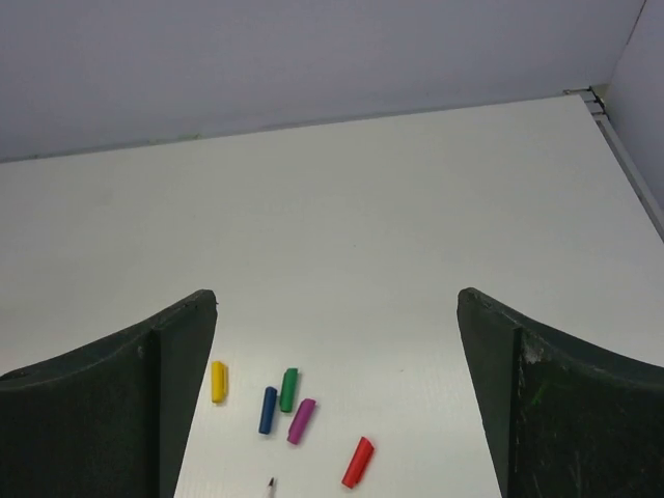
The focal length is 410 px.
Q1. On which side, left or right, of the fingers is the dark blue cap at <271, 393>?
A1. Pretty sure it's left.

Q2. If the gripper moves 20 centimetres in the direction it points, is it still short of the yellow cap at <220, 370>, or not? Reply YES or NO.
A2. NO.

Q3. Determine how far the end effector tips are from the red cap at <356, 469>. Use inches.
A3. It's 10.2 inches.

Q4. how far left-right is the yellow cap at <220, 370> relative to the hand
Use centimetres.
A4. About 12.0 centimetres left, I think.

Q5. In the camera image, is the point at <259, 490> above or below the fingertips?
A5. The point at <259, 490> appears below the fingertips in the camera image.

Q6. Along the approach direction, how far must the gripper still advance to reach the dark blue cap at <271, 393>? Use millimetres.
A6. 60 millimetres or so.

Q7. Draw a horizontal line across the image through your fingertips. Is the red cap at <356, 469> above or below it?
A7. In the image, the red cap at <356, 469> is below the fingertips.

